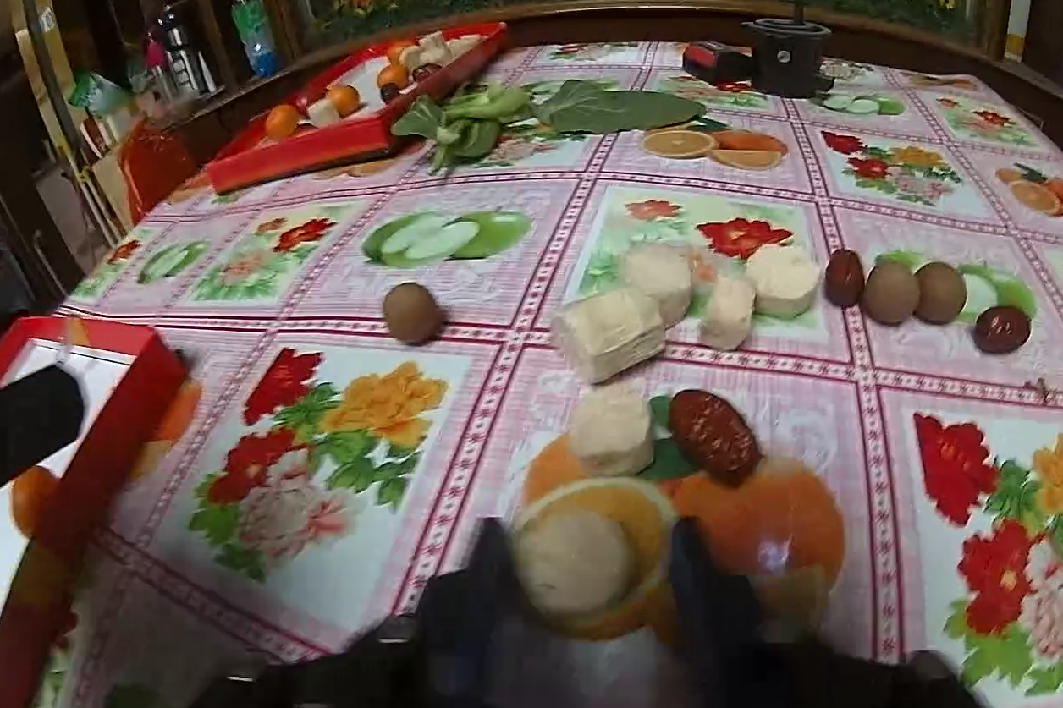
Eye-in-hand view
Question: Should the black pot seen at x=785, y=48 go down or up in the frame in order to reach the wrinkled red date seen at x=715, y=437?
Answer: down

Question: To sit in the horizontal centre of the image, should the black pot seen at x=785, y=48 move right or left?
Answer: left

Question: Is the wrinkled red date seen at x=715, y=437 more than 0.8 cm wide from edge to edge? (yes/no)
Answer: Yes.

